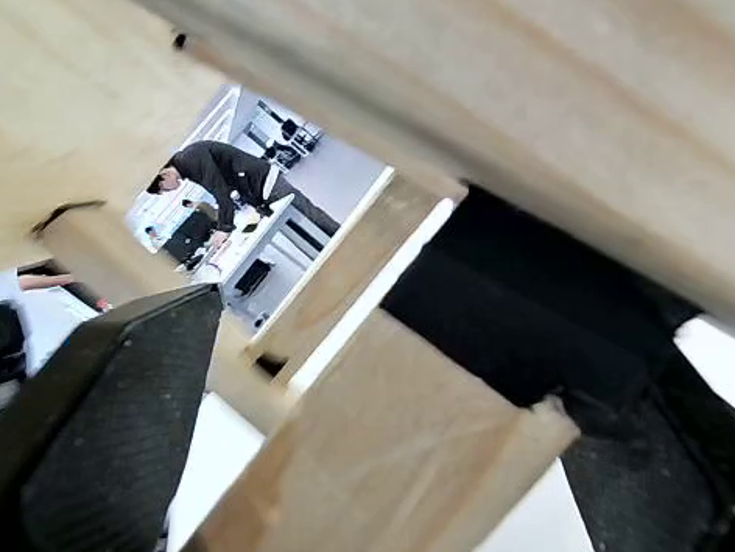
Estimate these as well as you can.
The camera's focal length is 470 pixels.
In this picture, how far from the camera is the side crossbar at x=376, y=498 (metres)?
0.061 m
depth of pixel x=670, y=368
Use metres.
0.066 m
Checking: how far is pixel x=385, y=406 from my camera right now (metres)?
0.061 m
